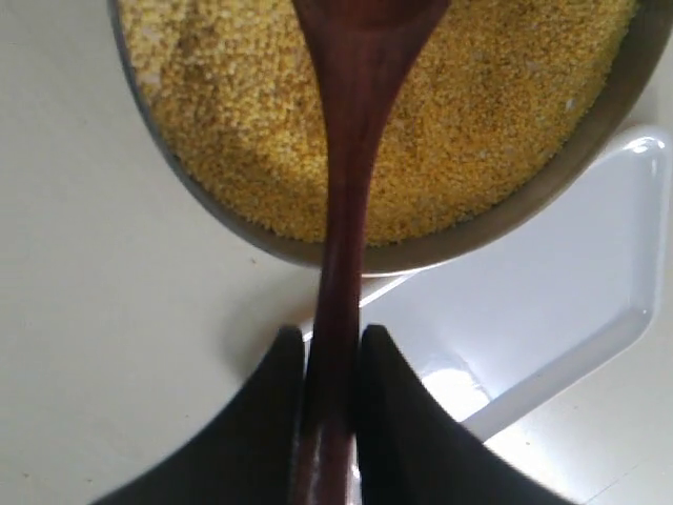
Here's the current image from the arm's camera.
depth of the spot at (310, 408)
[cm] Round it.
I'd say 10 cm.
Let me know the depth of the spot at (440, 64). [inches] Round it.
That's 6 in.
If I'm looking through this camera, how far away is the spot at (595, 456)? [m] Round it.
Close to 0.50 m.
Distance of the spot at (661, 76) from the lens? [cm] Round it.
Approximately 27 cm.
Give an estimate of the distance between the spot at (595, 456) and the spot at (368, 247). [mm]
~462 mm
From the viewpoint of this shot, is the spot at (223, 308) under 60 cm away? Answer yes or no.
yes
